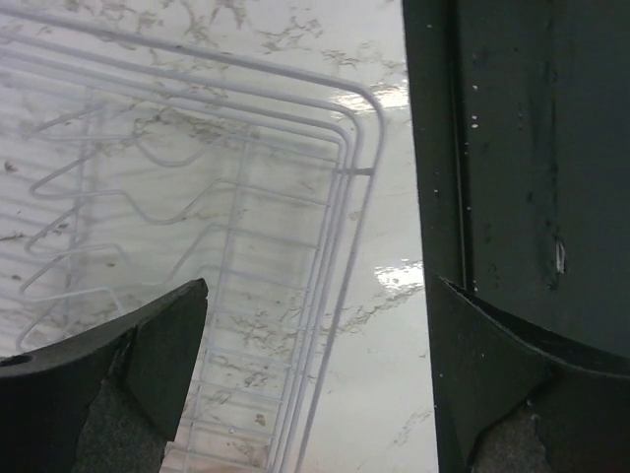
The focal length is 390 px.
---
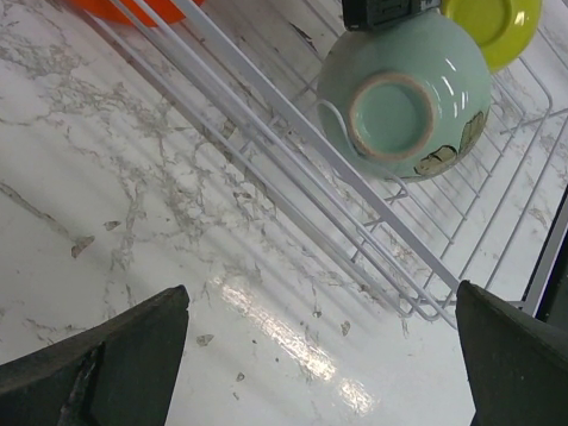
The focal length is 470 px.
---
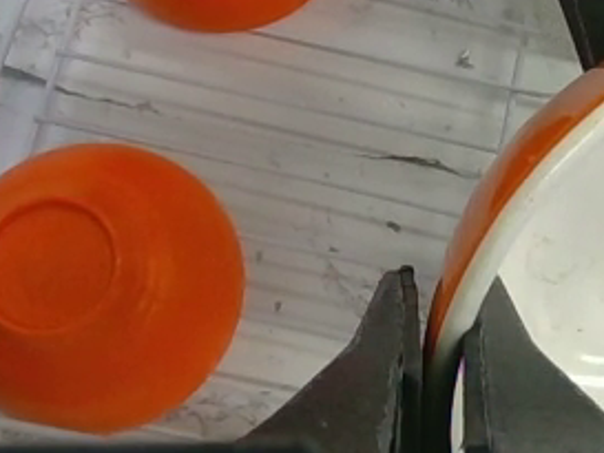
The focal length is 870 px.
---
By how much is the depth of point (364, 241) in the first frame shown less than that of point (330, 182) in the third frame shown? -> 100 millimeters
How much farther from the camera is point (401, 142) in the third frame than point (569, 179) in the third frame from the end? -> 119 millimeters
